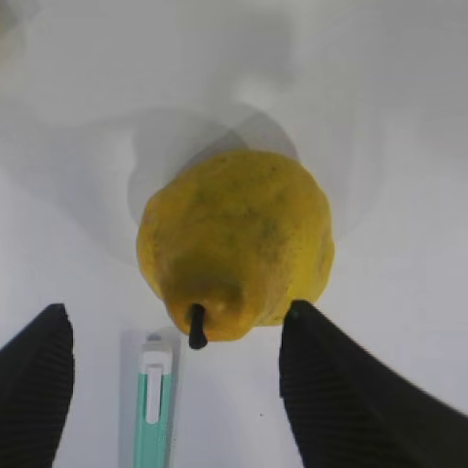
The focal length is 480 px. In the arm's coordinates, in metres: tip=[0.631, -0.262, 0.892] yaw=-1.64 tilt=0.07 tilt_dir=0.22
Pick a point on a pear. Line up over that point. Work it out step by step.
Pear: at (237, 247)
Where the gripper would land: (173, 279)
Error right in the image ~ 0.020 m
Error up in the image ~ 0.005 m
Image right, in the arm's axes = (cos(yaw), sin(yaw)) = (cos(-1.64), sin(-1.64)) = (-0.069, -0.998)
Image up, in the arm's axes = (-sin(yaw), cos(yaw)) = (0.998, -0.069)
Move = error right * image right + error up * image up = 0.020 * (-0.069, -0.998) + 0.005 * (0.998, -0.069) = (0.004, -0.020) m
New position = tip + move = (0.631, -0.262) + (0.004, -0.020) = (0.635, -0.282) m
Length of the move = sqrt(0.004**2 + (-0.020)**2) = 0.02040 m
Lined up before moving (within 0.02 m)? 0.02040 >= 0.02, so no
